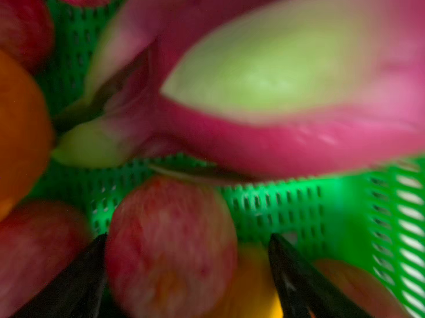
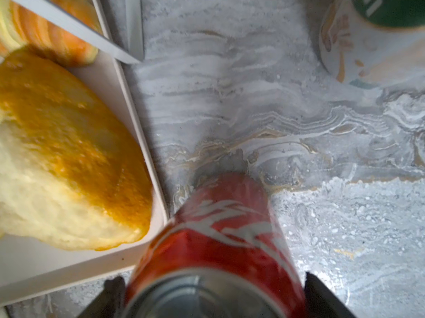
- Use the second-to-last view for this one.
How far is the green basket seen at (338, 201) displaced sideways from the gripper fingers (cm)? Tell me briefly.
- 9.3 cm to the right or so.
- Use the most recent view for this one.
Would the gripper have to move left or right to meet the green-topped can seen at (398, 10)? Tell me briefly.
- Should be right.
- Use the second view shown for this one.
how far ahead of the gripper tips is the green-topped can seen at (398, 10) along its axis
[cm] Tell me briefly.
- 3.0 cm or so.
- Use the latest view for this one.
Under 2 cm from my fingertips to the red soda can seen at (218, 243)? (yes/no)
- no
